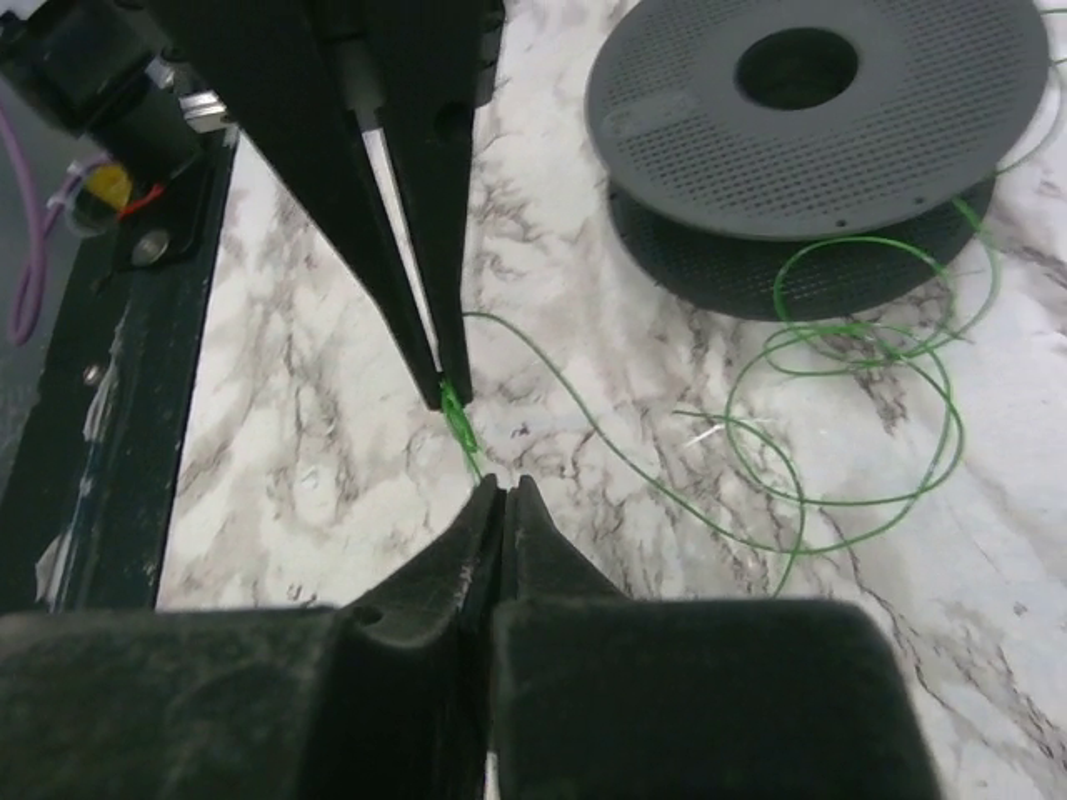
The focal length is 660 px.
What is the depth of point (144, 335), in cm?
43.8
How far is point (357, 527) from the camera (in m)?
0.33
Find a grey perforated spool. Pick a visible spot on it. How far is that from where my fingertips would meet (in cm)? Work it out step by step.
Where the fingertips would meet: pixel (512, 490), depth ≈ 14.9 cm
Grey perforated spool: pixel (912, 95), depth ≈ 27.7 cm
Ahead = object depth − fingertip depth = 27.7 − 14.9 = 12.8 cm
Right of the fingertips ≈ 16.6 cm
Down from the fingertips ≈ -15.2 cm
Distance = √(ahead² + right² + down²) = √(12.8² + 16.6² + (-15.2)²) = 25.9 cm
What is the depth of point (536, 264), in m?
0.38
